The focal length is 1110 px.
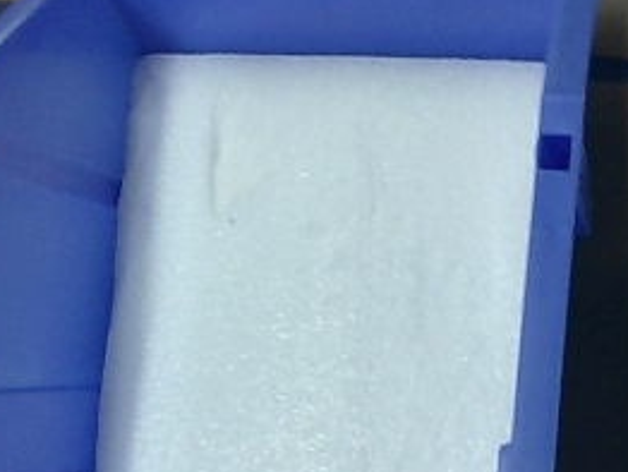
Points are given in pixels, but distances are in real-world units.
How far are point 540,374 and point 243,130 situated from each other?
0.604 feet

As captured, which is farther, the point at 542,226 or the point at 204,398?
the point at 204,398

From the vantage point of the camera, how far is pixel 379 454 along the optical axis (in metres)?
0.40

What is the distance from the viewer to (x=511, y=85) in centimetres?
40.4

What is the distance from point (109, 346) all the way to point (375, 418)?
10.9 cm

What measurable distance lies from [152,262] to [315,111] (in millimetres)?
86

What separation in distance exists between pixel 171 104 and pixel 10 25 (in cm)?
8.2

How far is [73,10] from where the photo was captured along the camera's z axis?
0.40 metres

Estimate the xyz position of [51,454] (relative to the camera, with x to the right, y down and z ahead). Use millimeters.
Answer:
(-94, 79, 403)

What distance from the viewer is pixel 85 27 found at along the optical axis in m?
0.41

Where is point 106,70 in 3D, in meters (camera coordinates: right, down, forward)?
(-0.079, -0.063, 0.429)

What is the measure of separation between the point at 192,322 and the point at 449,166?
0.373 ft

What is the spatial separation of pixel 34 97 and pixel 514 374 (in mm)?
192

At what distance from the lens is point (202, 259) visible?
428 millimetres

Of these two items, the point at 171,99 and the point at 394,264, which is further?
the point at 171,99

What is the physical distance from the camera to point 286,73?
429 mm

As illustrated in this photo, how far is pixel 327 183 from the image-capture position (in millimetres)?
418

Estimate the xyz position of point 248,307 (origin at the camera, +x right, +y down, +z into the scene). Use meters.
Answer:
(-0.025, 0.027, 0.420)

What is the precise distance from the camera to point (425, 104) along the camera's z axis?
0.41 m

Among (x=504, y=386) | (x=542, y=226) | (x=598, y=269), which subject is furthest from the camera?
(x=598, y=269)

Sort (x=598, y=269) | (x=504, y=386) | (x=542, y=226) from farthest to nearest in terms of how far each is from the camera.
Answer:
(x=598, y=269), (x=504, y=386), (x=542, y=226)

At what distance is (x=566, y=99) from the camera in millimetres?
293
